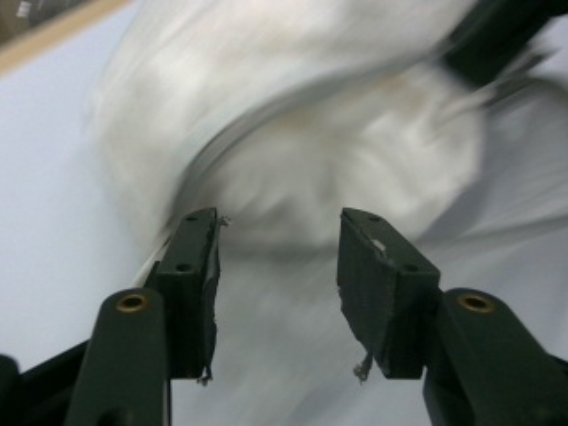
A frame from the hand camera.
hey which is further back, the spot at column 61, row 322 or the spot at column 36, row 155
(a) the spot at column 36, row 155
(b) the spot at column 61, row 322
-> (a) the spot at column 36, row 155
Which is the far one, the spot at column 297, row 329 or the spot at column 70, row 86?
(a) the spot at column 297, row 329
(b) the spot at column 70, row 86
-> (b) the spot at column 70, row 86
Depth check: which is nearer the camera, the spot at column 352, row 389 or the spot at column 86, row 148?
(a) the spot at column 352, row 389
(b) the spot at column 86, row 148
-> (a) the spot at column 352, row 389
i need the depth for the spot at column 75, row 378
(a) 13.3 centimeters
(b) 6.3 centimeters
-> (b) 6.3 centimeters
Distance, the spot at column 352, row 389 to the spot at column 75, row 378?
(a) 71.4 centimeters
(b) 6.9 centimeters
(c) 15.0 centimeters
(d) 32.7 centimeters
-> (c) 15.0 centimeters
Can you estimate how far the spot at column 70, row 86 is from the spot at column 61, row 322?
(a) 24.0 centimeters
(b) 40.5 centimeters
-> (a) 24.0 centimeters
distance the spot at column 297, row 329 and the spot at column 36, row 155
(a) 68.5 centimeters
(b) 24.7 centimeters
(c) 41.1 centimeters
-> (b) 24.7 centimeters
